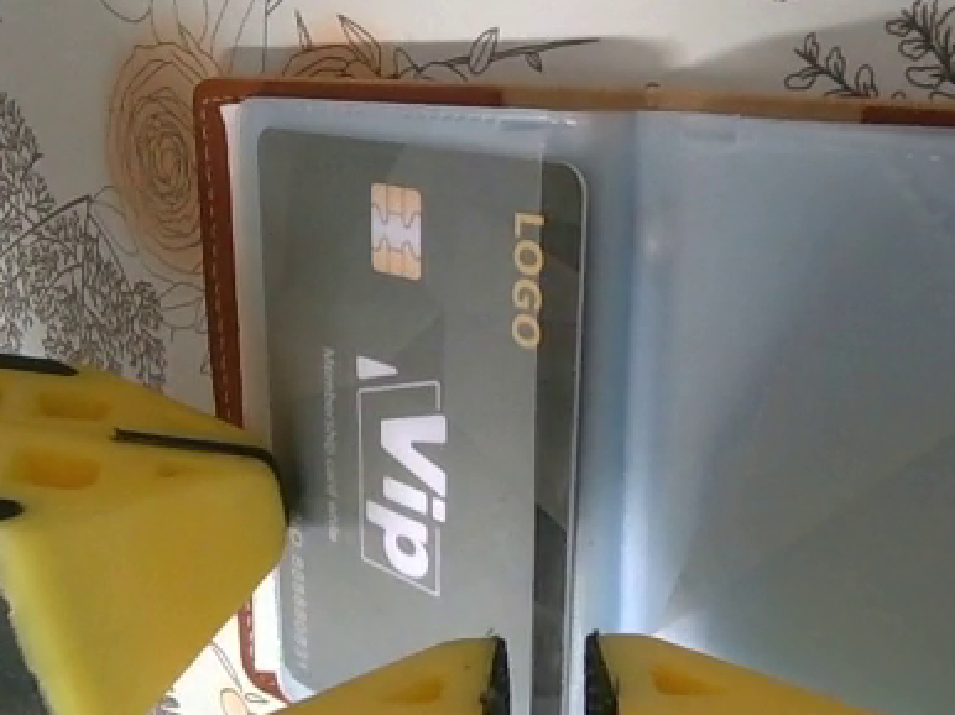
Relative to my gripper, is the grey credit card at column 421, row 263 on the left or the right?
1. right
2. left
2.
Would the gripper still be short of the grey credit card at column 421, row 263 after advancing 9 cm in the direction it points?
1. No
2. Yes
1.
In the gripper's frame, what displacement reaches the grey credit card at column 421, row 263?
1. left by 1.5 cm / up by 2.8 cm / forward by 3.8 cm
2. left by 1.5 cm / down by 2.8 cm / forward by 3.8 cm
1.
